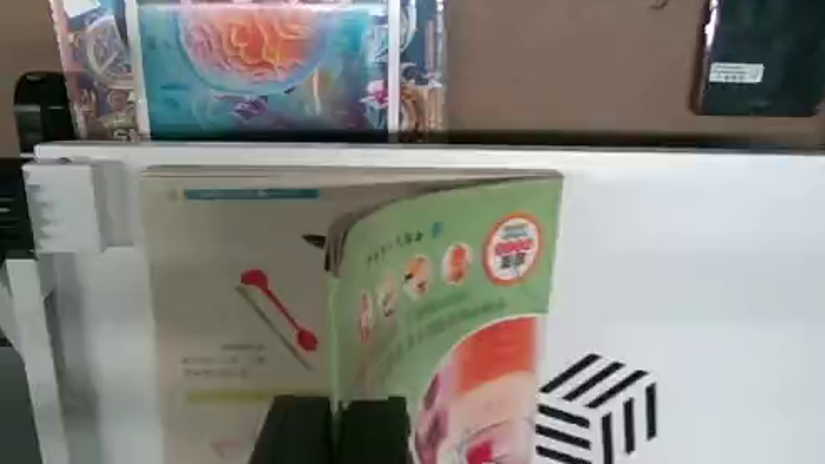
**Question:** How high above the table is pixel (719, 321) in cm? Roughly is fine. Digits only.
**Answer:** 12

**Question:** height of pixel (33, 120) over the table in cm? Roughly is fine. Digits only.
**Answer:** 4

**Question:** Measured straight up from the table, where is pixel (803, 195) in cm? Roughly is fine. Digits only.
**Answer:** 12

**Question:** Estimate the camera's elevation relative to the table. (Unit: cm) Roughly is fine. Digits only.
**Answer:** 38

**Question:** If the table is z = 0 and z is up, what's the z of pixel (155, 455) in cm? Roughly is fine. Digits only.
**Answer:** 13

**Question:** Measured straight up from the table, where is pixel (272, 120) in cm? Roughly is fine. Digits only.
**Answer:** 2

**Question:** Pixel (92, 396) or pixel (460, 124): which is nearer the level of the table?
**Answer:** pixel (460, 124)

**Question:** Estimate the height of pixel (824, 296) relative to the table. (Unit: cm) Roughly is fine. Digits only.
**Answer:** 12

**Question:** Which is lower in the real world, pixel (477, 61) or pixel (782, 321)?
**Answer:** pixel (477, 61)

